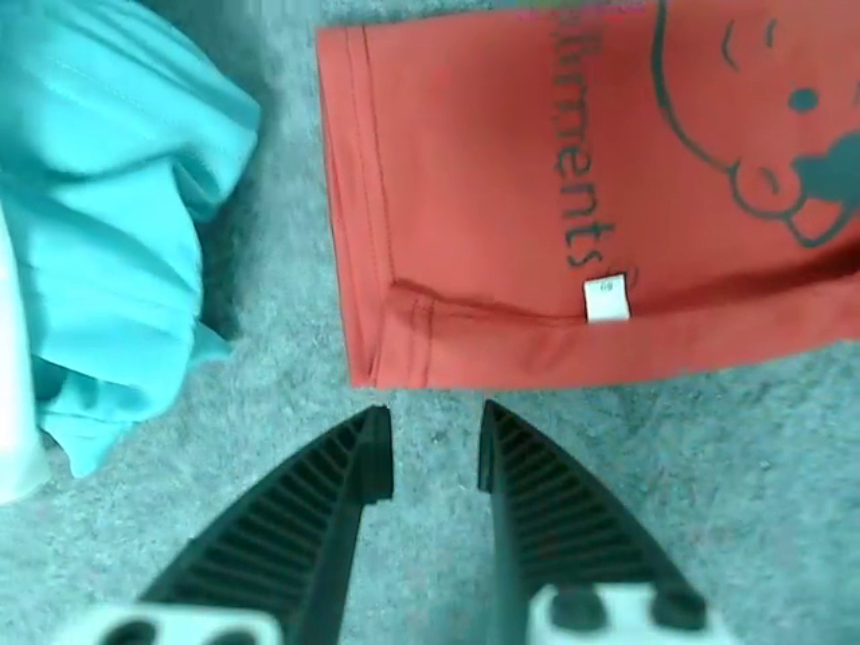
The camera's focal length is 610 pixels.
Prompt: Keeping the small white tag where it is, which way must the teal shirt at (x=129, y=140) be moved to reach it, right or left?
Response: Right

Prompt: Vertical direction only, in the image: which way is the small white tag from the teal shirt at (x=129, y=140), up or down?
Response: Down

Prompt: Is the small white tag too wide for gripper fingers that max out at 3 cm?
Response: No

